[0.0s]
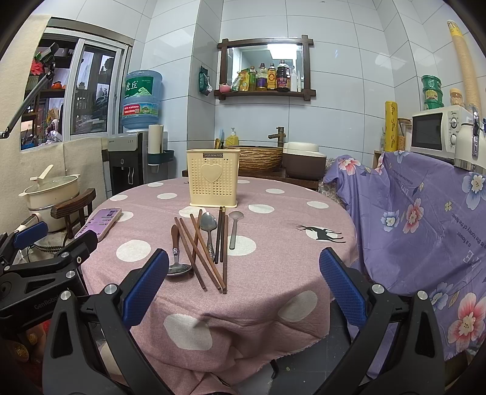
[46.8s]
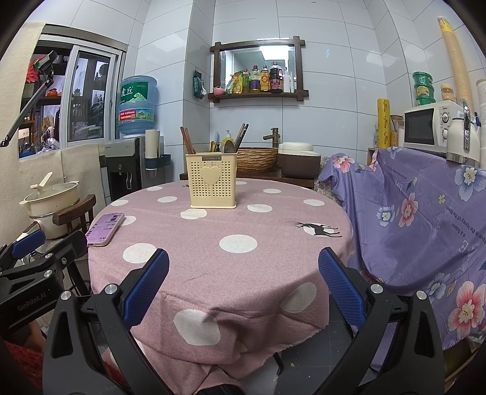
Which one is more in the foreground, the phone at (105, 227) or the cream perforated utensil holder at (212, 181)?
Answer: the phone
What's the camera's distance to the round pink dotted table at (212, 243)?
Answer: 34.8 cm
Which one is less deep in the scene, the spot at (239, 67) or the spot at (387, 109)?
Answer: the spot at (387, 109)
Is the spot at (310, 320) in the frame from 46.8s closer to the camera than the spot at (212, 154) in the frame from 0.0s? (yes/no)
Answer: yes
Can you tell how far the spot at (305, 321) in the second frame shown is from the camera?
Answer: 27.1 cm
